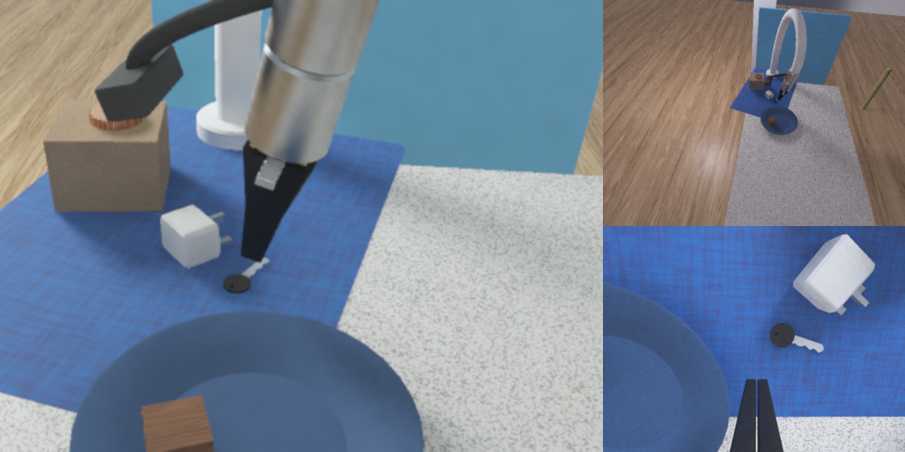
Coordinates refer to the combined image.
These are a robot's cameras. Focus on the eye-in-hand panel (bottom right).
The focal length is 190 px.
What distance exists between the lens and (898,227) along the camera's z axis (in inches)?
6.05

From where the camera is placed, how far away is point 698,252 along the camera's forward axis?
152mm

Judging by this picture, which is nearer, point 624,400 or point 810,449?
point 624,400

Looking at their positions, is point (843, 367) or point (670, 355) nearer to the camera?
point (670, 355)

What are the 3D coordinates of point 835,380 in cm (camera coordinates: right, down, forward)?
(8.1, 4.1, 19.2)

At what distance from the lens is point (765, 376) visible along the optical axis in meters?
0.187

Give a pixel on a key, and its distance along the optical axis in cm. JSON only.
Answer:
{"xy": [790, 337], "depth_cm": 17.3}

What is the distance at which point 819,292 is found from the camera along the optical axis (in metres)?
0.132

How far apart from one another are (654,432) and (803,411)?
0.152m

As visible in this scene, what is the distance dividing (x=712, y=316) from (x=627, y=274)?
73 mm

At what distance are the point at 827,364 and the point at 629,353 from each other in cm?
18.1

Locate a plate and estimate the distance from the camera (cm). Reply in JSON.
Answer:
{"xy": [637, 381], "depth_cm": 17.7}

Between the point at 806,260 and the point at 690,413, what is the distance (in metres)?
0.174

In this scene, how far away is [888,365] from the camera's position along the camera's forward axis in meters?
0.190

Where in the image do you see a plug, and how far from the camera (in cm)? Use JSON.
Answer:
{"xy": [835, 275], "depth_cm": 12.9}

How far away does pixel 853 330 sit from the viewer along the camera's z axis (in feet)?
0.584

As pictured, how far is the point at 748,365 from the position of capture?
18.3 cm

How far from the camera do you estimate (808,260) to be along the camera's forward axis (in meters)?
0.158

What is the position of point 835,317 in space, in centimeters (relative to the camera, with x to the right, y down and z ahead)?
(7.3, -2.0, 17.3)
